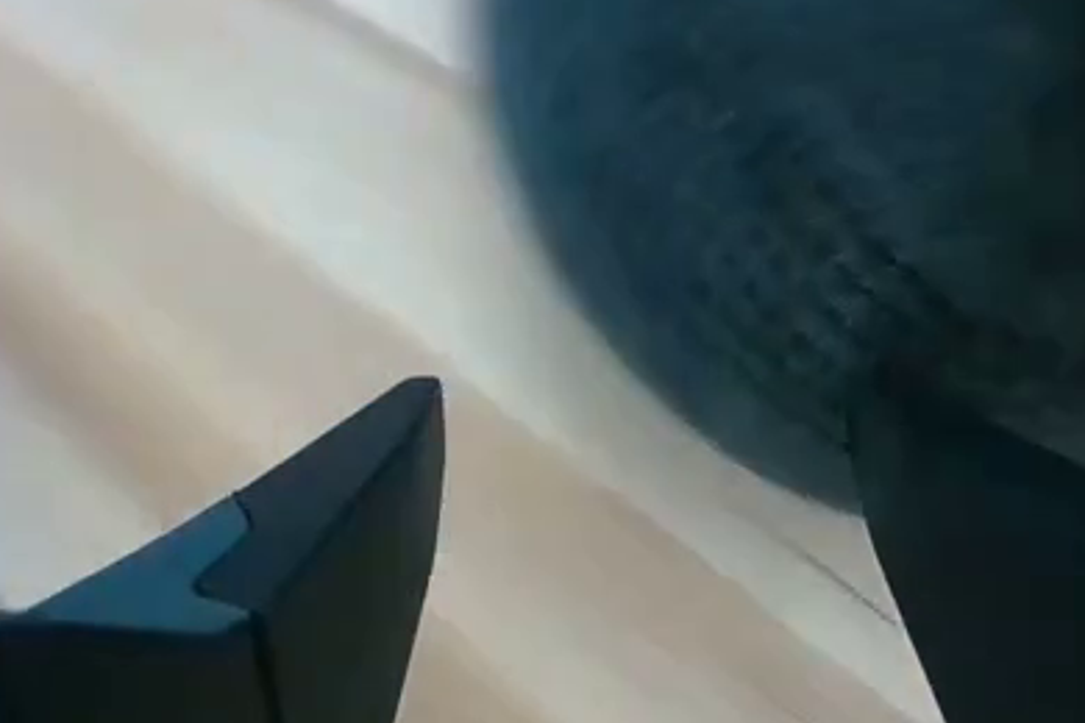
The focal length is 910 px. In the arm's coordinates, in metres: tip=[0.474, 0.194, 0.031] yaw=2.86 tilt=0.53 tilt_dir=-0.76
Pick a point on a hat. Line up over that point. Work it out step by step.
Hat: at (1000, 82)
Going straight down, the gripper lands at: (738, 379)
Error right in the picture ≈ 0.033 m
Error up in the picture ≈ 0.042 m
Picture right, in the arm's axes = (cos(yaw), sin(yaw)) = (cos(2.86), sin(2.86)) = (-0.961, 0.278)
Picture up, in the arm's axes = (-sin(yaw), cos(yaw)) = (-0.278, -0.961)
Move = error right × picture right + error up × picture up = 0.033 × (-0.961, 0.278) + 0.042 × (-0.278, -0.961) = (-0.043, -0.031) m
New position = tip + move = (0.474, 0.194) + (-0.043, -0.031) = (0.431, 0.163) m
Length of the move = √((-0.043)² + (-0.031)²) = 0.053 m
Already lined up (within 0.02 m)? 0.053 ≥ 0.02, so no
